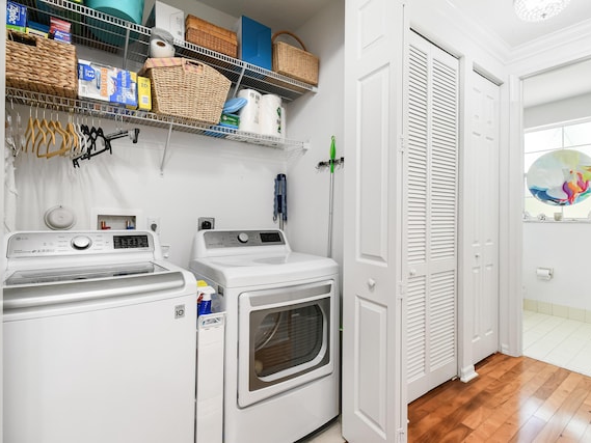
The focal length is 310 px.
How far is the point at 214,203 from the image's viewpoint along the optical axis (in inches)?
86.4

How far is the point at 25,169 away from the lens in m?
1.62

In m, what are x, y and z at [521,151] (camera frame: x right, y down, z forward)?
(1.82, -0.56, 2.46)

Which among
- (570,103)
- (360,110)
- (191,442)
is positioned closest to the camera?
(191,442)

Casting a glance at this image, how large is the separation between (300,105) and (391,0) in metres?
1.10

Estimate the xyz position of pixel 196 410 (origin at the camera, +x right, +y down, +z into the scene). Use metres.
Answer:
(-0.40, 0.78, 1.30)

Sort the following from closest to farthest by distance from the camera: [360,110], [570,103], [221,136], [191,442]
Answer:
[191,442], [360,110], [221,136], [570,103]

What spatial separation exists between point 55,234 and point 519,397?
275cm

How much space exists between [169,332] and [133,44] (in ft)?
5.17

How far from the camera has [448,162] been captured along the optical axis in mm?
2088

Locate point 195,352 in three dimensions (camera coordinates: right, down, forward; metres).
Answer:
(-0.41, 0.53, 1.29)

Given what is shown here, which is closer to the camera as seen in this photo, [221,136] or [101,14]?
[101,14]

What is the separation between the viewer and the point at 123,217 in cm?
188

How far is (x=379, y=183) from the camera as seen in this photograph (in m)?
1.43

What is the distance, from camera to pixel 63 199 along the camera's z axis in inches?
67.4

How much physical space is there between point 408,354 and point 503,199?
1563 mm

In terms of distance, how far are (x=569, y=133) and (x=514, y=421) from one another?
346 centimetres

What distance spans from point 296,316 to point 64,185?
56.1 inches

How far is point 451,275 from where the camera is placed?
211 cm

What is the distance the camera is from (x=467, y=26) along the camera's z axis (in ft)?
6.98

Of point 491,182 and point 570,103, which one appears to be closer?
point 491,182

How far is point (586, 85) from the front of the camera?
3.18 m
